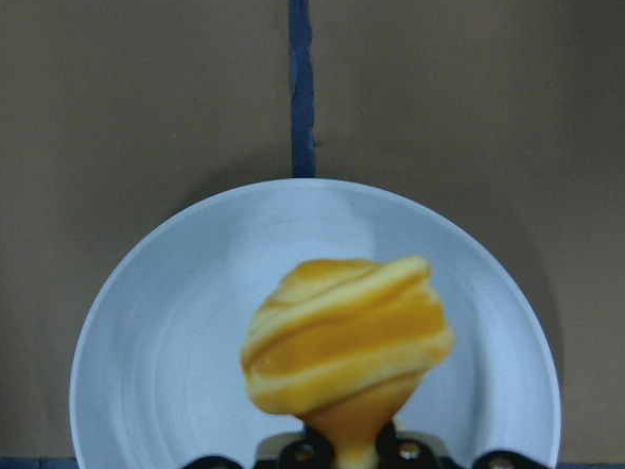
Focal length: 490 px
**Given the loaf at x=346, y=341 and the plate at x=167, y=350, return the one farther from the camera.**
the plate

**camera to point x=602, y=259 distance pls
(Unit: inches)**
8 inches

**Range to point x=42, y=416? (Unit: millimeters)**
240 millimeters

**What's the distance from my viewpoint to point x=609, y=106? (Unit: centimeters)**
20 centimeters

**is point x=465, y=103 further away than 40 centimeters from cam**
no

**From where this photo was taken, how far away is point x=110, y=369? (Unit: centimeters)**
22 centimeters

